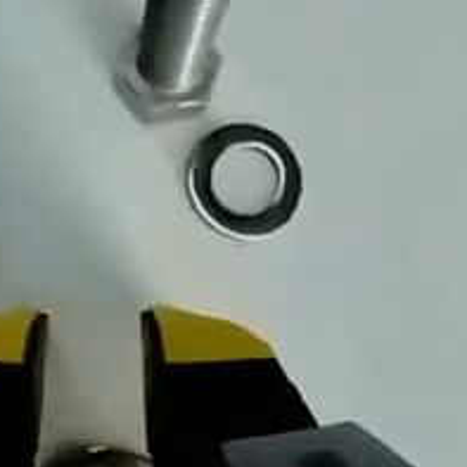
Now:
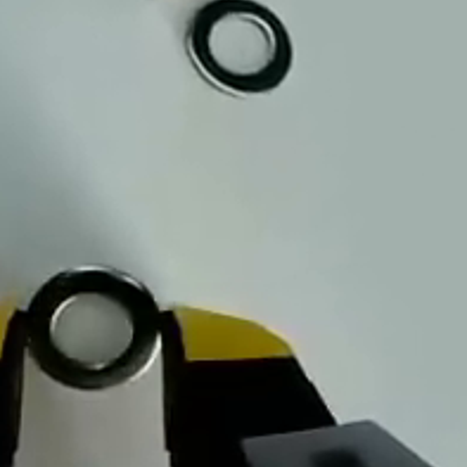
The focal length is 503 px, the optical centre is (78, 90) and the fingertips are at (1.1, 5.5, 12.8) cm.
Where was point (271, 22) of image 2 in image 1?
[279, 149]
